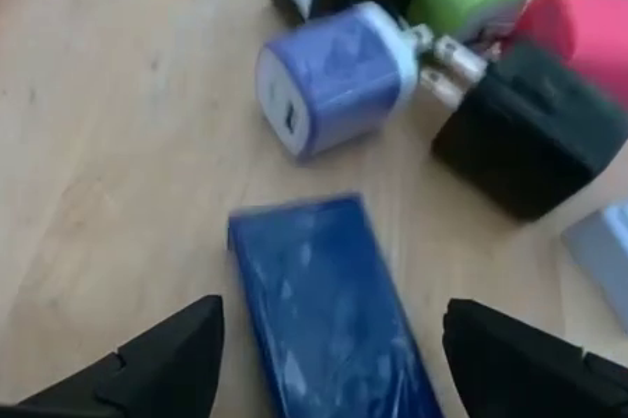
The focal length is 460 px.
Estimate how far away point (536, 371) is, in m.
0.072
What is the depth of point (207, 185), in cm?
12.5
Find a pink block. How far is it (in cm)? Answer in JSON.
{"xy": [613, 30], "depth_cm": 13.0}
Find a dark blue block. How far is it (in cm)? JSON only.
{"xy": [358, 410], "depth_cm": 9.2}
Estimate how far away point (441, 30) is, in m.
0.139
